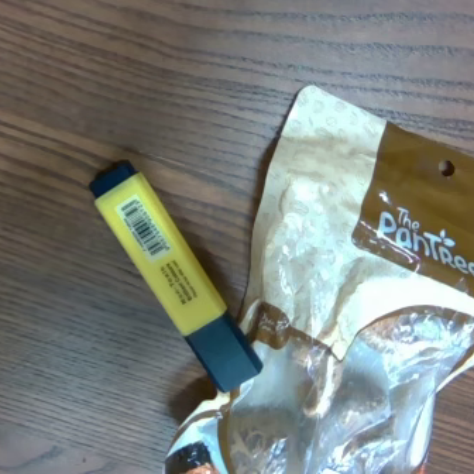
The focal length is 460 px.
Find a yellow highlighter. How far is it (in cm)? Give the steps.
Location: (127, 201)
Endpoints: (107, 171), (244, 382)
Span in the image = √((244 − 107)² + (382 − 171)²) = 252 px
Real span ≈ 11.6 cm
Distance = focal length × real span / span in the image = 460 × 11.6 / 252 = 21.2 cm
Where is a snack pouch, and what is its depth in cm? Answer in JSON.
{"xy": [415, 248], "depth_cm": 19.6}
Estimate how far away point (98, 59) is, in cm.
20.5
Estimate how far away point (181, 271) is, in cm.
20.6
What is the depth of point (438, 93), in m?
0.212
